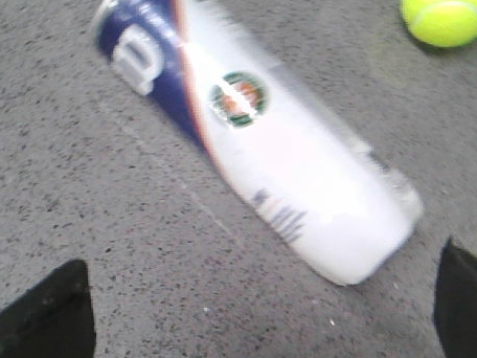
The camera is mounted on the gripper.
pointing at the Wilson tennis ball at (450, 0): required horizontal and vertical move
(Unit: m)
Right 0.13 meters / up 0.04 meters.
